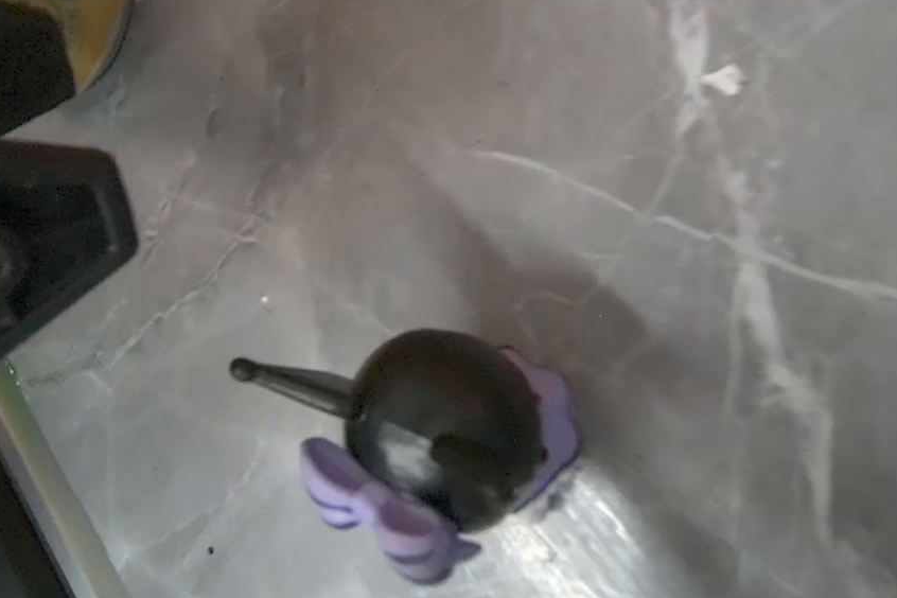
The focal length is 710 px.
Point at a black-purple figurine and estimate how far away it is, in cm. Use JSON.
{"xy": [459, 425], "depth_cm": 11.7}
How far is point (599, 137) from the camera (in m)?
0.158
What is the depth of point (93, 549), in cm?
20.5
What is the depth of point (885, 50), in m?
0.137
